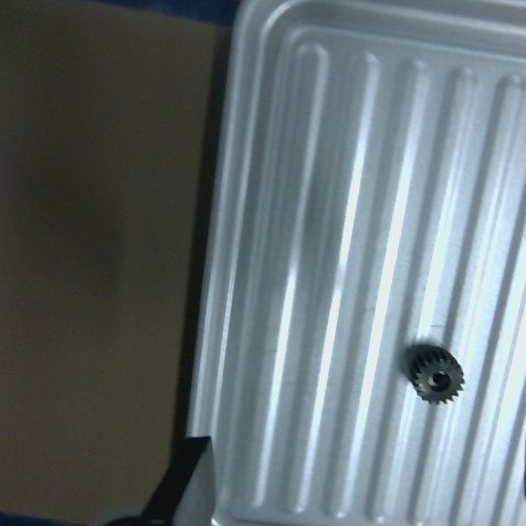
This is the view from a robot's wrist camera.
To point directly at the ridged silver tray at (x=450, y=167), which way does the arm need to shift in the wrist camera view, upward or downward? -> up
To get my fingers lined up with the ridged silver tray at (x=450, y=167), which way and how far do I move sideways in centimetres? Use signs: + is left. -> -3.8
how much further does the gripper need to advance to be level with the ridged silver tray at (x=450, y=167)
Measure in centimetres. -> 6.3
